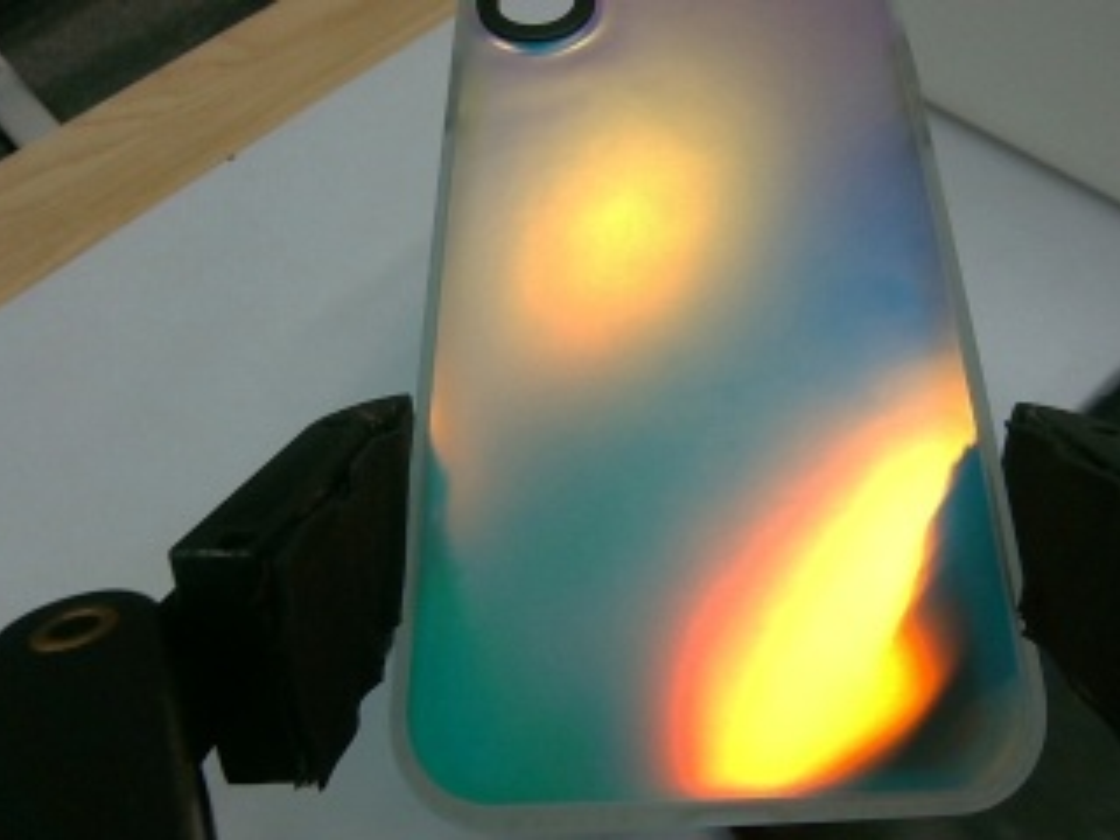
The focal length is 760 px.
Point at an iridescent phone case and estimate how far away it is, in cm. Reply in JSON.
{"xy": [712, 649], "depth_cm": 8.1}
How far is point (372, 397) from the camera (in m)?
0.208
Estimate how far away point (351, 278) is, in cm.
22.7
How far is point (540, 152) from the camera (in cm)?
9.8
